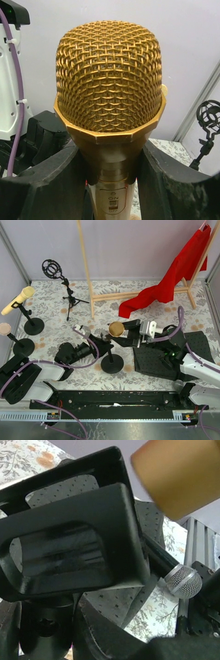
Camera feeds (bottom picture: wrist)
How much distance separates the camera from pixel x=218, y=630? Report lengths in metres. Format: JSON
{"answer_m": 0.458}
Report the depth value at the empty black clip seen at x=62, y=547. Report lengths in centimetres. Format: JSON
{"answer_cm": 8.7}
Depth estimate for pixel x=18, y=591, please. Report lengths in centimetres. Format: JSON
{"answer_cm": 8.6}
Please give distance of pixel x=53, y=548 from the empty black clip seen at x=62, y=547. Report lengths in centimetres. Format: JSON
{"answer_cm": 0.3}
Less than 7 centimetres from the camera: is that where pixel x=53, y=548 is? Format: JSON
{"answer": false}
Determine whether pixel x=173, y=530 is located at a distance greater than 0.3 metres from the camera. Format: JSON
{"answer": true}
